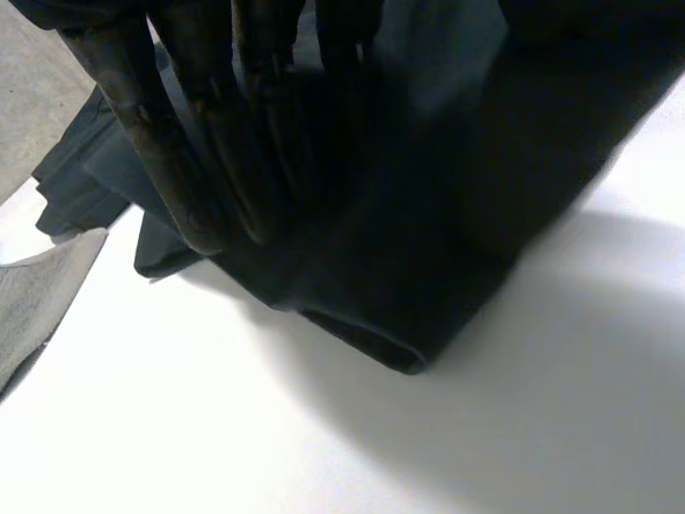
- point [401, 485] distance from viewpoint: 0.11 metres
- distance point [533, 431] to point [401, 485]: 0.03 metres
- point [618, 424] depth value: 0.10 metres
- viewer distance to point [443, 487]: 0.11 metres
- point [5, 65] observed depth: 0.59 metres
